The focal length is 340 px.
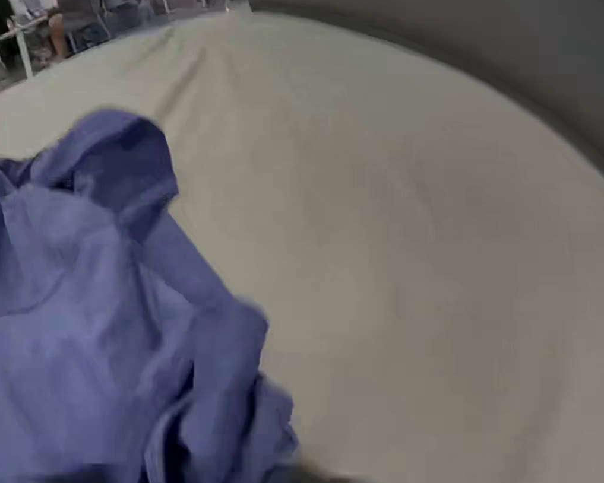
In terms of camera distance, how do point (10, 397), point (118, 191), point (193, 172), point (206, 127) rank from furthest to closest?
point (206, 127), point (193, 172), point (118, 191), point (10, 397)

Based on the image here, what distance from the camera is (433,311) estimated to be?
0.197m

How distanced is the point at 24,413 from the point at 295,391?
0.168 metres

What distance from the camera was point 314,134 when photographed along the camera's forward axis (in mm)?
335

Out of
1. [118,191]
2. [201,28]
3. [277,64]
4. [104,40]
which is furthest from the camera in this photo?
[104,40]

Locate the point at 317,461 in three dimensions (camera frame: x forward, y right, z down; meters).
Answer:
(0.142, 0.014, 0.105)

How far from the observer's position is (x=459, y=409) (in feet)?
0.512

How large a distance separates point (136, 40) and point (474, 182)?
3.433ft

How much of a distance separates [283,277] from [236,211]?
0.071 metres

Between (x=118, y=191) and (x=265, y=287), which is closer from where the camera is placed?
(x=265, y=287)

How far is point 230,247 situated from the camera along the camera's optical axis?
222mm

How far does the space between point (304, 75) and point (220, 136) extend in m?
0.214

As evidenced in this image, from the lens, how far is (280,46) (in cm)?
61.0

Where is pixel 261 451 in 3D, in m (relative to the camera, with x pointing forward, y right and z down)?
(0.146, -0.016, 0.104)

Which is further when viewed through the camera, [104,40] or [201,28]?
[104,40]

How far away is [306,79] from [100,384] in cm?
45.2

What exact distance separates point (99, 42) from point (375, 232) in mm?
4998

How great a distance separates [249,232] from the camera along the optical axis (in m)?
0.234

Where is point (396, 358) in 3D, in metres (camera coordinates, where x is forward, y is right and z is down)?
(0.174, 0.054, 0.059)

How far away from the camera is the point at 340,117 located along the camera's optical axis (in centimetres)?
36.7

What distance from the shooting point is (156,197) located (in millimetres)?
250

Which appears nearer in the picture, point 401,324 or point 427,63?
point 401,324

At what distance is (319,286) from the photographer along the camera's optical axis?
20.4 centimetres
